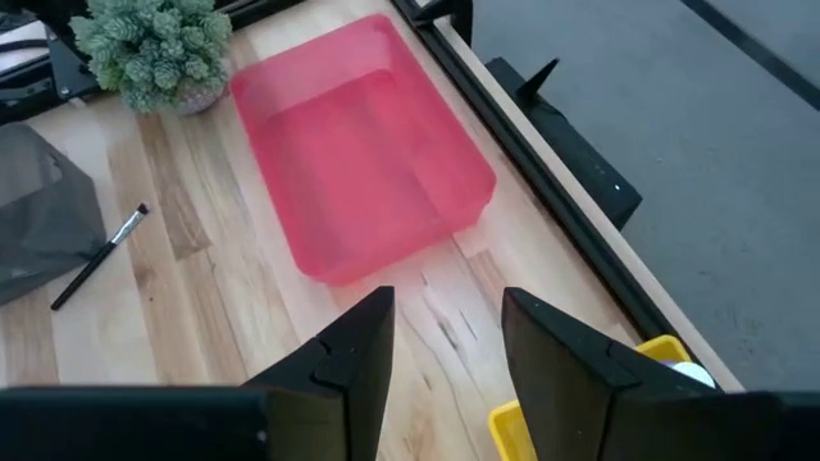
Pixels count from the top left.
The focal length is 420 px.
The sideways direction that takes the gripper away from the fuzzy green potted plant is right.
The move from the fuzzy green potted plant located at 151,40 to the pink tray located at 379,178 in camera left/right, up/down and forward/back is 218 millimeters to the right, 128 millimeters down and 49 millimeters forward.
